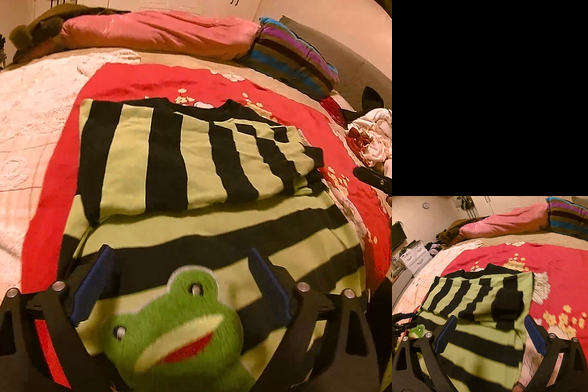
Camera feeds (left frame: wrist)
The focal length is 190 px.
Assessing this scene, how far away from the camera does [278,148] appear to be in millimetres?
283

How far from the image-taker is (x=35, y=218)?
135 millimetres

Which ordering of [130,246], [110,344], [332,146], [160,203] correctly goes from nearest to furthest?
[110,344] → [130,246] → [160,203] → [332,146]

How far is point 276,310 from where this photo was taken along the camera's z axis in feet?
0.229

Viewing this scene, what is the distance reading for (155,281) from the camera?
0.427 ft

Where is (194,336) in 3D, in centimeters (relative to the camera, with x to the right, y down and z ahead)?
(0.1, 10.1, 10.5)

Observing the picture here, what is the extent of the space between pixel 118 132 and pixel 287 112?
47.7cm

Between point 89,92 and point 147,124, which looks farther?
point 89,92

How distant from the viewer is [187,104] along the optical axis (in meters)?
0.325

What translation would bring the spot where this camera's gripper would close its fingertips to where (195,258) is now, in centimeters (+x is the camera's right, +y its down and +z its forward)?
(1.1, 1.7, 2.4)

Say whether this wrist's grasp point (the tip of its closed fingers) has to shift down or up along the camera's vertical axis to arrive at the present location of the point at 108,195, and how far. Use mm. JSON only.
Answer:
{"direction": "up", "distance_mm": 38}

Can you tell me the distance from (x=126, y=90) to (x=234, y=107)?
0.207 metres

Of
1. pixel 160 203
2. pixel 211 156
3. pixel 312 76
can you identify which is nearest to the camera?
pixel 160 203

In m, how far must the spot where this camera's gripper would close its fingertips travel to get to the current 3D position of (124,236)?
0.056

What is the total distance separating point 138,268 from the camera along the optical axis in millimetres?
135

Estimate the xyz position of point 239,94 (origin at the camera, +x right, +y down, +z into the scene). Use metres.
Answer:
(0.115, -0.259, 0.415)

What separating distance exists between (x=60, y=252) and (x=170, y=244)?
9.8cm

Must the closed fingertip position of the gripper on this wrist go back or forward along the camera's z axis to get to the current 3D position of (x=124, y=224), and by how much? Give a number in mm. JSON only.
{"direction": "forward", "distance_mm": 29}

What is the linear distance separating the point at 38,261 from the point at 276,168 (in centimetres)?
30.2

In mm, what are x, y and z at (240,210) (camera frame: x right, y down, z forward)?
(51, 16, 211)

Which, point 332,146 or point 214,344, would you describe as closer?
point 214,344

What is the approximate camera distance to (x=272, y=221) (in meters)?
0.212

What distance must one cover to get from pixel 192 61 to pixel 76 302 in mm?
735

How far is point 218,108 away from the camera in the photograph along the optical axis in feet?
1.082

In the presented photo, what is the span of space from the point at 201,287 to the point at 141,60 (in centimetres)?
63.0

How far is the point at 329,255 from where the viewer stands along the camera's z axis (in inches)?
7.45

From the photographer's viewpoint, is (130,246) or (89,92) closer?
(130,246)
